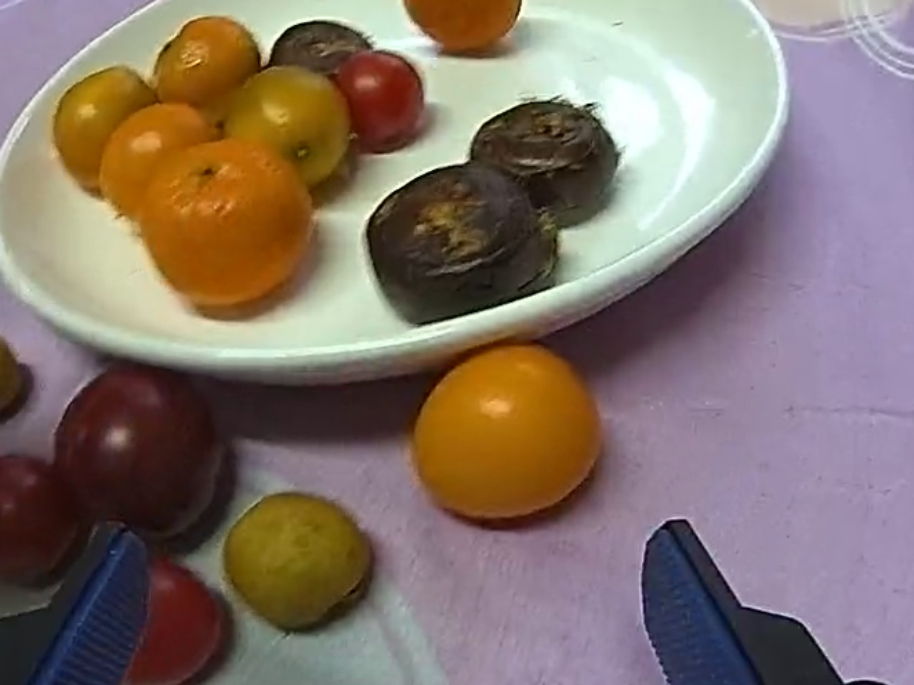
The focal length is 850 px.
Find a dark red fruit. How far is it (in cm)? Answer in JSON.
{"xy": [135, 437], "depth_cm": 17.1}
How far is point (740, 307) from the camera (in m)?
0.208
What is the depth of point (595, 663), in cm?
15.2
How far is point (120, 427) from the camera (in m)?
0.172
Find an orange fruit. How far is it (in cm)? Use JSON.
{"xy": [504, 444], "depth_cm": 16.3}
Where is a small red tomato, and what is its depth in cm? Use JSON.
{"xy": [381, 87], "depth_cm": 25.8}
